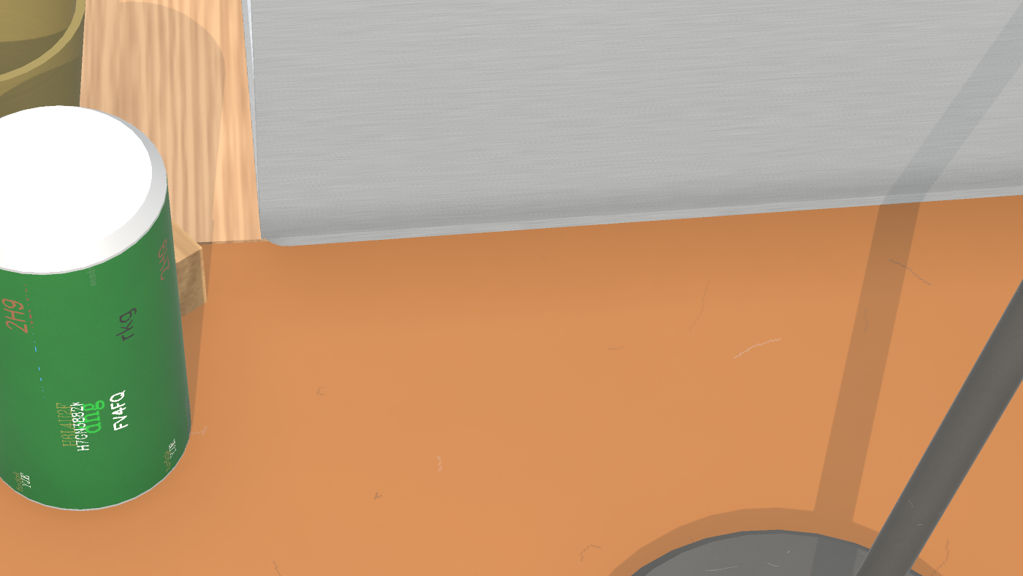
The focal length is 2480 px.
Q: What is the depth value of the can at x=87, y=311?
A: 71.1cm
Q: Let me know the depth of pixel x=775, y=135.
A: 80.7cm
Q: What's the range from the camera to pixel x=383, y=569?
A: 77.6cm
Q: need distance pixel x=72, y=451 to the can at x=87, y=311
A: 6.5cm
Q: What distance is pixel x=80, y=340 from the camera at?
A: 72.0cm
